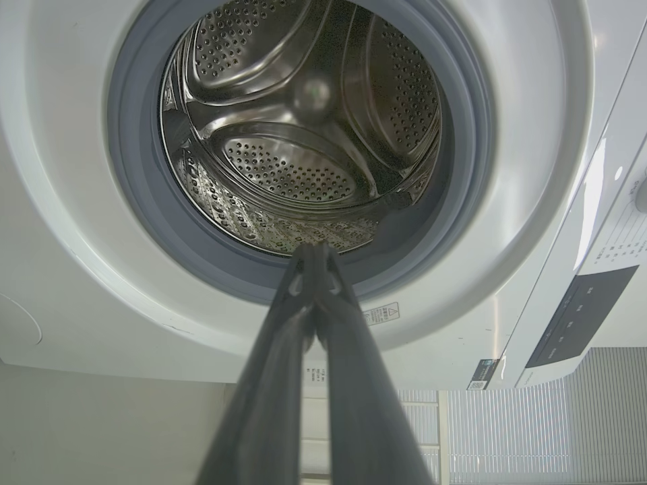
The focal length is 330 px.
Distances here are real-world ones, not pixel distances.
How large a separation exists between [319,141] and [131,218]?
0.42 m

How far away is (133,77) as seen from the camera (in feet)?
0.87

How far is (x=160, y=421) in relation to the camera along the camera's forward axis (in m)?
0.97

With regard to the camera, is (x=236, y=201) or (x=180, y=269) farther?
(x=236, y=201)

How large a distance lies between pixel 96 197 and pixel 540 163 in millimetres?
421

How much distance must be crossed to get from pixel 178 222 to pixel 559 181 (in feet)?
1.23

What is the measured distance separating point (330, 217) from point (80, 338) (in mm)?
493

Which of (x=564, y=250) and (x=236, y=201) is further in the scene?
(x=236, y=201)

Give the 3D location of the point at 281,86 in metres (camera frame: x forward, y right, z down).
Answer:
(0.607, -0.078, -0.288)

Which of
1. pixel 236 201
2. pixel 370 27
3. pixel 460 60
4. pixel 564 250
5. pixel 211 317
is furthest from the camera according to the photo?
pixel 236 201

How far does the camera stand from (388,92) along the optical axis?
60.5 centimetres

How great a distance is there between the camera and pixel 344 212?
744mm

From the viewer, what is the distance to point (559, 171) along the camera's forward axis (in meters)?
0.28

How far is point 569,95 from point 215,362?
46.6 cm

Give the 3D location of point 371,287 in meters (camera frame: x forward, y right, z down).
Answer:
(0.379, 0.053, 0.052)

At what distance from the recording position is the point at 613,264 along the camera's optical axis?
0.34 meters

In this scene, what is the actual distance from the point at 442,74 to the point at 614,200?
0.20 metres

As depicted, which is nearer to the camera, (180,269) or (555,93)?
(555,93)

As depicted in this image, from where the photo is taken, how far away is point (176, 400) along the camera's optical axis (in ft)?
3.43

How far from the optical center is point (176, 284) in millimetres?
391

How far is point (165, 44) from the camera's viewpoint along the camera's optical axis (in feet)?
0.83

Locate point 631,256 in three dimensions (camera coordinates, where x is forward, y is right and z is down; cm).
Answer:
(34.1, 32.1, 1.5)

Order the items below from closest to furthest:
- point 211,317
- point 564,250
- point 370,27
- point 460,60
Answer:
point 460,60, point 564,250, point 211,317, point 370,27
